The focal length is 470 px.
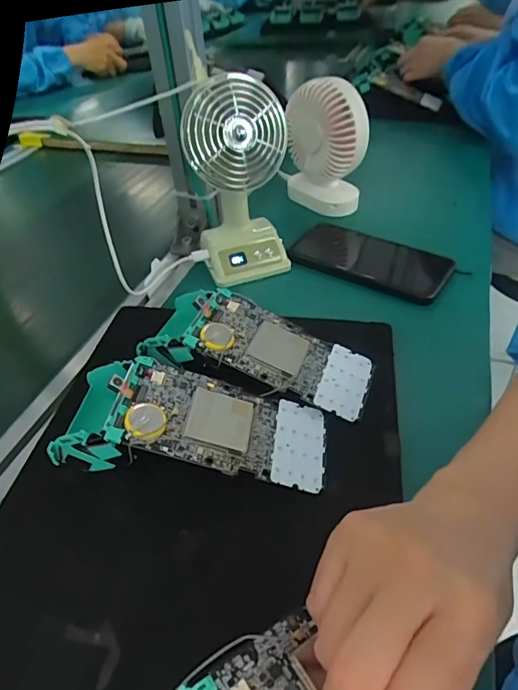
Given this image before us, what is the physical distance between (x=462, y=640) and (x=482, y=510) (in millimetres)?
73

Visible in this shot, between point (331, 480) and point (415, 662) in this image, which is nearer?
point (415, 662)

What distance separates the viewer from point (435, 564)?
171 millimetres

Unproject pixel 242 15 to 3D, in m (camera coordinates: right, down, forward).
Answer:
(-0.066, -1.289, 1.845)

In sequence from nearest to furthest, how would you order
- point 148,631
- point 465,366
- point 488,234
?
point 148,631 < point 465,366 < point 488,234

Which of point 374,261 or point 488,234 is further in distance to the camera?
point 488,234

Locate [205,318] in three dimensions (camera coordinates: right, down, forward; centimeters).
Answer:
(-4.0, -2.0, 35.3)

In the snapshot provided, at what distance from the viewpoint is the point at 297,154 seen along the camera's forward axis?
59.5 centimetres

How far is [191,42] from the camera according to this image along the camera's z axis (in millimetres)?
426

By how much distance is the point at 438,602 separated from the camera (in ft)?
0.528

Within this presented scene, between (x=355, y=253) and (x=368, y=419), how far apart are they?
33.4 centimetres

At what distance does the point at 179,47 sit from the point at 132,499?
0.388 metres

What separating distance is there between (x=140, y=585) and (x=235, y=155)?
336 mm

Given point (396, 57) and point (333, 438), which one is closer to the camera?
point (333, 438)

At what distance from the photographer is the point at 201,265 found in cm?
49.1

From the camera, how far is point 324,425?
325mm

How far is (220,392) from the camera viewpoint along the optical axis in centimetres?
31.8

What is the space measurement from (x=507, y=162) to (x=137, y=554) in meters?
0.805

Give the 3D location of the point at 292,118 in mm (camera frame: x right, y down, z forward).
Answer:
(39, -267, 554)

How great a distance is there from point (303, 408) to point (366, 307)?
173mm

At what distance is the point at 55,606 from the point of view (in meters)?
0.249

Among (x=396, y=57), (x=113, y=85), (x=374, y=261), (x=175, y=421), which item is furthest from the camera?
(x=113, y=85)

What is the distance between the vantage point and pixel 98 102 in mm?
1408
